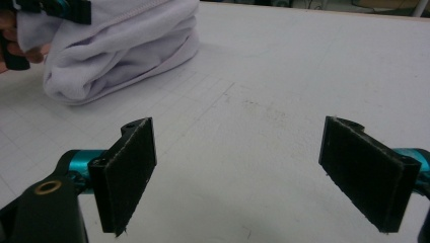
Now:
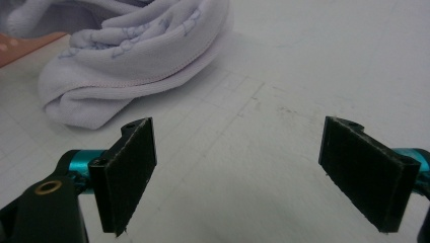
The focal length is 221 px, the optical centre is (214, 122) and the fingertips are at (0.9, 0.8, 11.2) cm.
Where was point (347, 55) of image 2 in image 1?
[301, 62]
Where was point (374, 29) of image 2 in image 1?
[324, 44]
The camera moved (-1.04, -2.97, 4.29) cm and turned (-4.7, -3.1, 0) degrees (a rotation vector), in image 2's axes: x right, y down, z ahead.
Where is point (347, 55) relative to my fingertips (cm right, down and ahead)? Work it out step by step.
Match in image 1: (301, 62)
Lens distortion: small
With the camera's turn undone = (301, 62) rotated by (4.7, 3.1, 0) degrees = (318, 40)
Shift in x = 318 - 347 = -29 px
Pixels from centre = 318 - 214 = 104 px
Depth = (focal length · move right - pixels from centre · move ahead) / shift = (221 · (-1.04) - 104 · 4.29) / (-29) = (-229.84 - 446.16) / (-29) = -676 / (-29) = 23.3 cm
Right of the camera ≈ 14.2 cm
Down from the camera ≈ -7.1 cm
From the fingertips = (right, down, depth) - fingertips = (14.2, -7.1, 23.3) - (0.9, 0.8, 11.2) = (13.3, -7.9, 12.1) cm
Is that point where the fingertips would close? no
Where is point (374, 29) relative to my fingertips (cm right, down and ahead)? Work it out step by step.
Match in image 1: (324, 44)
Lens distortion: small
With the camera's turn undone = (324, 44) rotated by (4.7, 3.1, 0) degrees = (343, 20)
Shift in x = 343 - 374 = -31 px
Pixels from centre = 343 - 214 = 129 px
Depth = (focal length · move right - pixels from centre · move ahead) / shift = (221 · (-1.04) - 129 · 4.29) / (-31) = (-229.84 - 553.41) / (-31) = -783.25 / (-31) = 25.3 cm
Right of the camera ≈ 18.6 cm
Down from the camera ≈ -10.7 cm
From the fingertips = (right, down, depth) - fingertips = (18.6, -10.7, 25.3) - (0.9, 0.8, 11.2) = (17.7, -11.5, 14.1) cm
Is that point where the fingertips would close? no
